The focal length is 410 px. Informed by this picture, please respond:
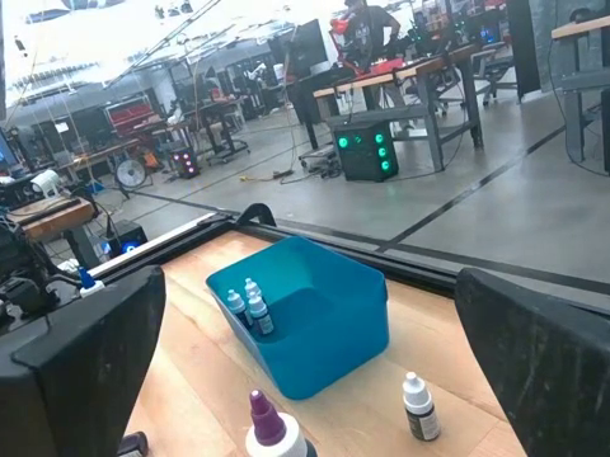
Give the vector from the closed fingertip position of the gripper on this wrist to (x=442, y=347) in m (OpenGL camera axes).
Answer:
(0.116, -0.084, -0.251)

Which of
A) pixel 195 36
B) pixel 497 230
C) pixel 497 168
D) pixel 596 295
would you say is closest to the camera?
pixel 596 295

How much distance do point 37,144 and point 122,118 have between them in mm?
875

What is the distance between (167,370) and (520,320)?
425mm

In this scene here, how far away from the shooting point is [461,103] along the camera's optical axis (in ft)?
12.754

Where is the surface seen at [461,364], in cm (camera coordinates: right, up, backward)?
(12.3, -10.8, -33.6)

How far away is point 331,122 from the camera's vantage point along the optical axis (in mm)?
3626

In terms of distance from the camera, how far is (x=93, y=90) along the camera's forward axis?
4075mm

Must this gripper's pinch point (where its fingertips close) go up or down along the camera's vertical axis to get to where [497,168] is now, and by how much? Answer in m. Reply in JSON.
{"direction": "up", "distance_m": 0.445}

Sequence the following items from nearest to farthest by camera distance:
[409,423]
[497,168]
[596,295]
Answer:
[409,423] < [596,295] < [497,168]

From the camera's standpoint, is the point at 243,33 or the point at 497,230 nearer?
the point at 497,230

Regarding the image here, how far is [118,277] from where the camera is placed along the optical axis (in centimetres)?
71.3

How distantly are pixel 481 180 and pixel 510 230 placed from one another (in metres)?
0.778

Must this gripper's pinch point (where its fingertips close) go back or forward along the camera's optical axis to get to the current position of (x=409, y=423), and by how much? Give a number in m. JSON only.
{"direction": "forward", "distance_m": 0.175}

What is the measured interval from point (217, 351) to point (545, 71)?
14.755 feet

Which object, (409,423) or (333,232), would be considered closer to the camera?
(409,423)

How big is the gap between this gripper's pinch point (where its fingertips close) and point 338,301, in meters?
0.370

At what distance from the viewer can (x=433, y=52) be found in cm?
340.1

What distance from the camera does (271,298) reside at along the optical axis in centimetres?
50.8

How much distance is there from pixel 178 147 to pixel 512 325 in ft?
15.628

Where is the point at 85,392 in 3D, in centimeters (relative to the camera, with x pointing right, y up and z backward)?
(-3.9, -2.9, -6.9)

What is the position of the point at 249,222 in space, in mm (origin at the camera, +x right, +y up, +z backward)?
(-107, 11, -781)

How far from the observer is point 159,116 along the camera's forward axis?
437.9 cm

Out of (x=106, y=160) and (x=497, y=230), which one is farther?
(x=106, y=160)

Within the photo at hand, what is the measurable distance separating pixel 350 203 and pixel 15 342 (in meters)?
3.172

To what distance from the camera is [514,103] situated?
4.407m

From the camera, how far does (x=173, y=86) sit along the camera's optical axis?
435.6 cm
